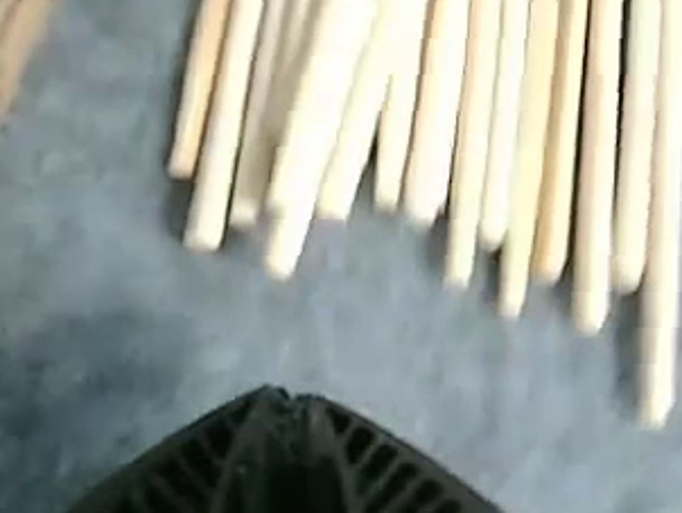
Range to the surface at [287, 317]? Report lengths in inches. Digits only.
Answer:
6.3
How far apart are the surface at [287, 317] and the surface at [138, 154] in real space, point to point? Report lengths in inches. Digits only.
Answer:
1.4
I want to know how far the surface at [80, 172] is from the camera. Report lengths in inches. Digits only.
Answer:
6.3
The surface at [391, 376] is how far from the camera? Report lengths in inches. Digits only.
Answer:
6.3
What is the distance between the camera and the surface at [138, 154]? Report lengths in inches. Digits only.
Answer:
6.4
How far away from the viewer does the surface at [80, 159] sit? Report lengths in inches. Digits only.
Answer:
6.3
